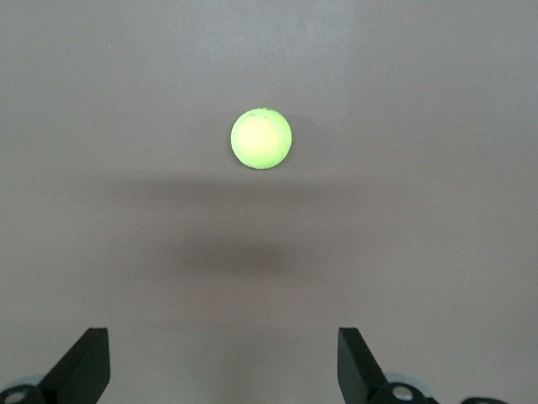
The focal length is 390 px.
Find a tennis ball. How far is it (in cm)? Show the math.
Pixel: (261, 139)
Edges: (230, 138), (292, 138)
Size in pixels = 292 - 230 = 62 px
Real size ≈ 6.6 cm
Distance = focal length * real size / size in pixels = 390 * 6.6 / 62 = 41.5 cm
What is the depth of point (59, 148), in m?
0.460
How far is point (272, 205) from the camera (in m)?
0.477
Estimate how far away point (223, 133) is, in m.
0.457
